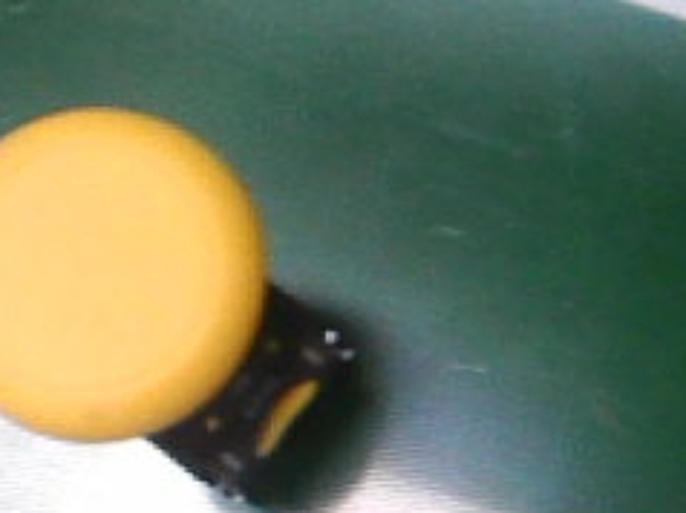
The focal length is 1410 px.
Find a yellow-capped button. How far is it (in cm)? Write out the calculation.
Pixel: (96, 260)
Endpoints: (98, 110), (98, 439)
Apparent span = 439 - 110 = 329 px
Physical span ~ 3.6 cm
Distance from the camera = focal length * physical span / apparent span = 1410 * 3.6 / 329 = 15.4 cm
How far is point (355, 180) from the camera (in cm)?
23.5
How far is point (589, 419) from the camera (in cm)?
22.5
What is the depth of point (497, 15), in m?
0.239
